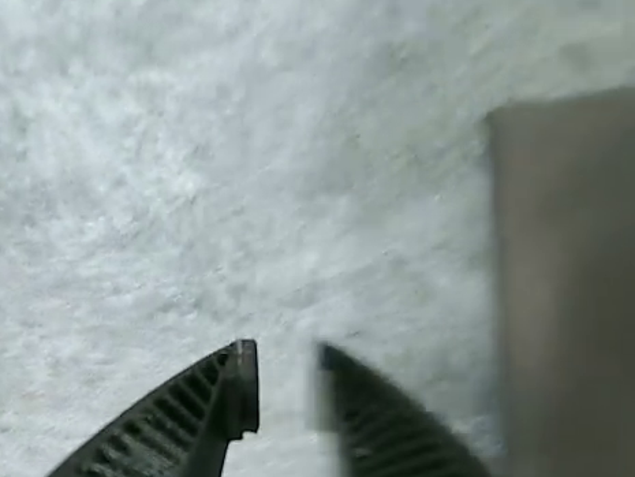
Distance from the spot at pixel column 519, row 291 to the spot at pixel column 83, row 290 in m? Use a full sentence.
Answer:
The segment joining the spot at pixel column 83, row 290 and the spot at pixel column 519, row 291 has a length of 0.121 m.
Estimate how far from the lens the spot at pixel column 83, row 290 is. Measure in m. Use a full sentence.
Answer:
The camera sees the spot at pixel column 83, row 290 at a depth of 0.169 m.
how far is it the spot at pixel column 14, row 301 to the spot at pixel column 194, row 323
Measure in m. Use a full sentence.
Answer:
A string stretched from the spot at pixel column 14, row 301 to the spot at pixel column 194, row 323 would measure 0.050 m.
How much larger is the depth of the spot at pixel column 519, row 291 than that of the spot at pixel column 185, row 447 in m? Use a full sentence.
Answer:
The difference in camera distance, the spot at pixel column 519, row 291 minus the spot at pixel column 185, row 447, is 0.080 m.
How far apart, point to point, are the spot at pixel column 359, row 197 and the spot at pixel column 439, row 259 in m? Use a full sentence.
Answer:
The spot at pixel column 359, row 197 and the spot at pixel column 439, row 259 sit about 0.028 m from each other.
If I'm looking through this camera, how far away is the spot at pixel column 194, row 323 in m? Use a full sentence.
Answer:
The spot at pixel column 194, row 323 has a depth from the camera of 0.173 m.
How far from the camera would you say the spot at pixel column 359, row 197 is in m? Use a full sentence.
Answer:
Seen from the camera, the spot at pixel column 359, row 197 lies at a depth of 0.167 m.
